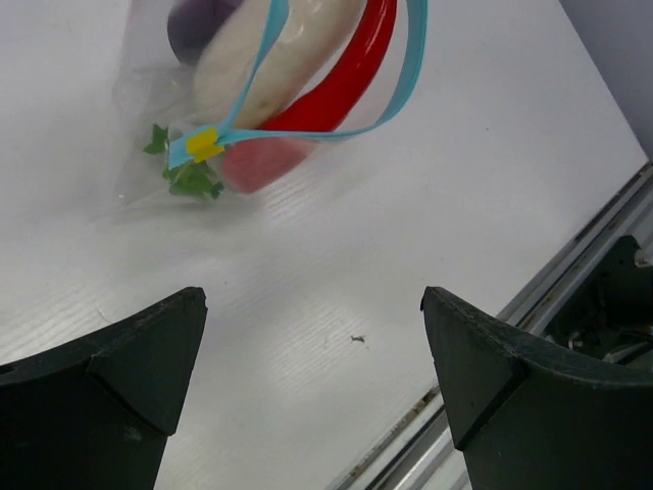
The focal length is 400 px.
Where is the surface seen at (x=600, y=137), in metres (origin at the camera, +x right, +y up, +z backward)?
(0.360, 0.151, -0.525)

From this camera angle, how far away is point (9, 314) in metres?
0.230

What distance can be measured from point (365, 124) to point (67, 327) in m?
0.282

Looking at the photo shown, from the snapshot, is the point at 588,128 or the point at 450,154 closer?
the point at 450,154

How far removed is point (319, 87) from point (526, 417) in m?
0.178

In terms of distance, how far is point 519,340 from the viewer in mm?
93

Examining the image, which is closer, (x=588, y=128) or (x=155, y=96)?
(x=155, y=96)

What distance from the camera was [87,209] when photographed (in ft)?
0.847

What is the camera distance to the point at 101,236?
0.258 metres

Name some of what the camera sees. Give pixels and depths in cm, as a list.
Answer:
- bag [255,92]: 19.3 cm

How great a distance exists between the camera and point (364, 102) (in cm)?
37.1

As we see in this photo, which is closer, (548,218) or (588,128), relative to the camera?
(548,218)

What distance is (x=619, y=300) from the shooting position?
416 millimetres

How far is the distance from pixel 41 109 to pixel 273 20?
0.182m

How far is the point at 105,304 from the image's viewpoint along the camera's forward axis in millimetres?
252

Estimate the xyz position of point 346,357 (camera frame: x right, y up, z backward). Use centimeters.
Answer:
(1.3, -8.4, -31.2)

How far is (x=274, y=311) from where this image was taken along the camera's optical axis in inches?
11.67

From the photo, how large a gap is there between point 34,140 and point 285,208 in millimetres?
171
